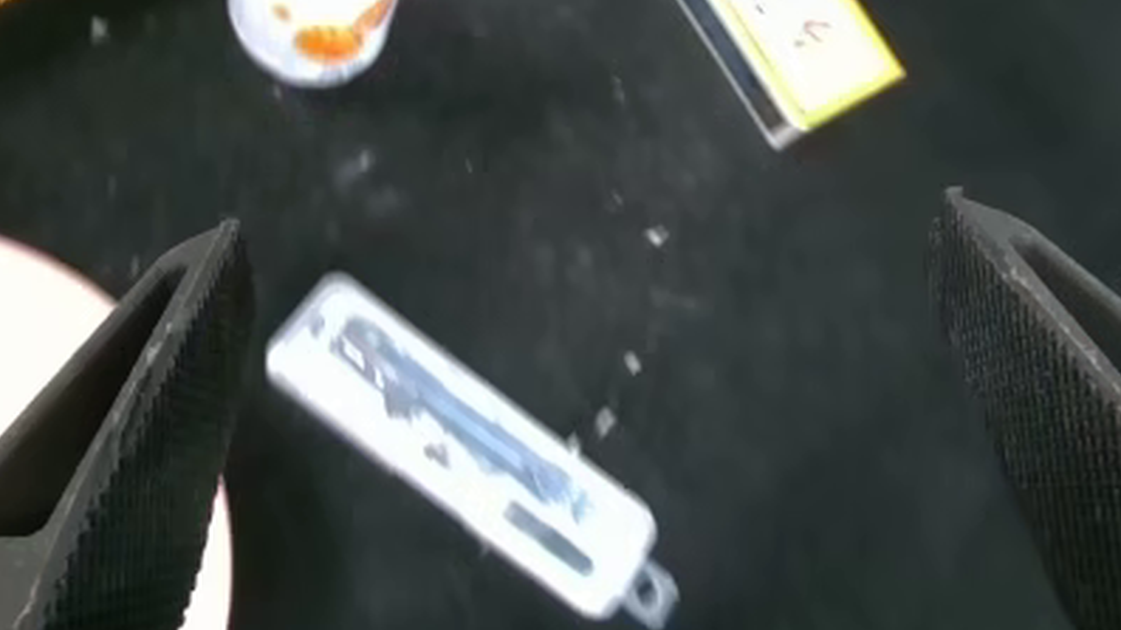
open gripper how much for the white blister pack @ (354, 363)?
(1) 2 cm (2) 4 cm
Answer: 2
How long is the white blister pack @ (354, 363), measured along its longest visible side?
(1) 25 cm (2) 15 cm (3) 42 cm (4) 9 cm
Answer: 2
